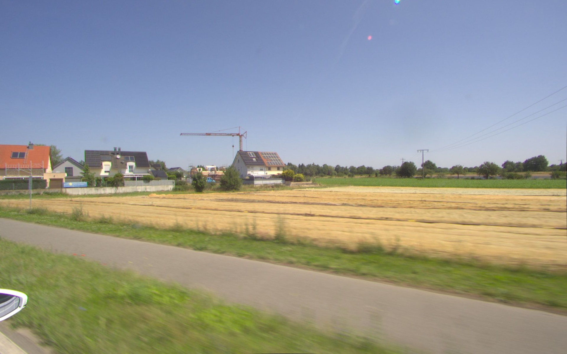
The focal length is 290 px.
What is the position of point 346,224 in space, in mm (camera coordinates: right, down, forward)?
(3117, 1993, 14384)

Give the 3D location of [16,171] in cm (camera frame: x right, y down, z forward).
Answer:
(-5788, -229, 6266)

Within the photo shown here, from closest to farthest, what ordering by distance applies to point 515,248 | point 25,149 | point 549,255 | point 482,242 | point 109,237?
point 549,255
point 515,248
point 482,242
point 109,237
point 25,149

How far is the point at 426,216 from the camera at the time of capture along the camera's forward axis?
18.0 m

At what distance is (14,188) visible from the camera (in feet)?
182

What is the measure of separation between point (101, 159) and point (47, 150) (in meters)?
11.1

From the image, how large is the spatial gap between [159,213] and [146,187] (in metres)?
53.5

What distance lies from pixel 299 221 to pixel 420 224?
6.10 m

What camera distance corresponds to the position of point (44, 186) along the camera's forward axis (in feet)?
191

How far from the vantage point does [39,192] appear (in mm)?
57251

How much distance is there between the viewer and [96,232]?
1130 cm

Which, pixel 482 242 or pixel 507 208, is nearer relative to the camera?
pixel 482 242

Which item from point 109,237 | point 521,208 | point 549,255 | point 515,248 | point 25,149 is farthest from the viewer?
point 25,149

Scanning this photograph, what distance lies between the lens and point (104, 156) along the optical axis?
76296mm

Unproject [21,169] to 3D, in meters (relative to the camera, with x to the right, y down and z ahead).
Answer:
(-57.06, -2.76, 63.06)

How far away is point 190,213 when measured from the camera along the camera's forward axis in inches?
805

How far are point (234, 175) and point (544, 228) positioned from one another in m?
67.2

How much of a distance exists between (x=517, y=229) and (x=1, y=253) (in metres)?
17.4

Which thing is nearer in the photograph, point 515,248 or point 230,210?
point 515,248

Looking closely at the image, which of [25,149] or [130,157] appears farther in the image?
[130,157]

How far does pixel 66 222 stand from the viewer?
13418 millimetres

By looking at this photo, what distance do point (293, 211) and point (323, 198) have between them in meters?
18.6

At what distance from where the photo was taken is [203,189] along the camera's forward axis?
6857 cm
